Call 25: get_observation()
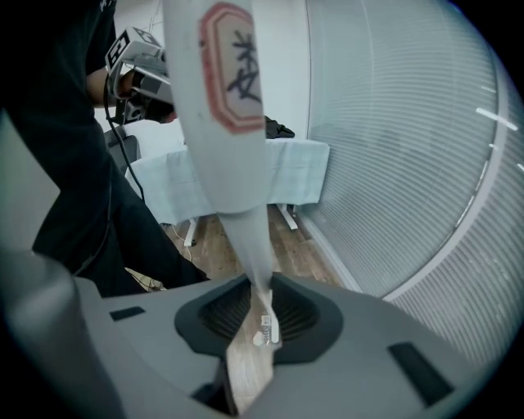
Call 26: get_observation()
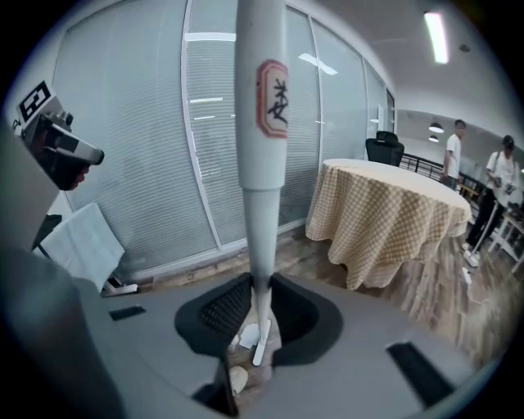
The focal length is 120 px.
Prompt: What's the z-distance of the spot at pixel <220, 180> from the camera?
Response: 32.5 inches

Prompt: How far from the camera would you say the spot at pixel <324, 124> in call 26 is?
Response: 37.5 inches

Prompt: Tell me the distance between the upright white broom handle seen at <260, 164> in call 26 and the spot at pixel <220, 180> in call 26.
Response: 33.2 inches

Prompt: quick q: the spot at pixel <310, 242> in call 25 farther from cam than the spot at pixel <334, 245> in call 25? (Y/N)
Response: Y

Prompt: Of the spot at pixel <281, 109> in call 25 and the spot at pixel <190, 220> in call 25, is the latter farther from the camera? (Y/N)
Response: Y

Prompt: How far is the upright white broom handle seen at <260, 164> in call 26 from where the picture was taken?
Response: 2.3 inches

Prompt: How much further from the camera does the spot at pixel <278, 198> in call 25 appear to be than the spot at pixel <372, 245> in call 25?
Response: 13.2 inches

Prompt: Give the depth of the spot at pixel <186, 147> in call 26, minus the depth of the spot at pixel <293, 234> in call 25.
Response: -19.1 inches

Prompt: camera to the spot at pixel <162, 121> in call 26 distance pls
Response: 19.9 inches

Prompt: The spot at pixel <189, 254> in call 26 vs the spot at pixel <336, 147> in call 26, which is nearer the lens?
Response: the spot at pixel <189, 254> in call 26

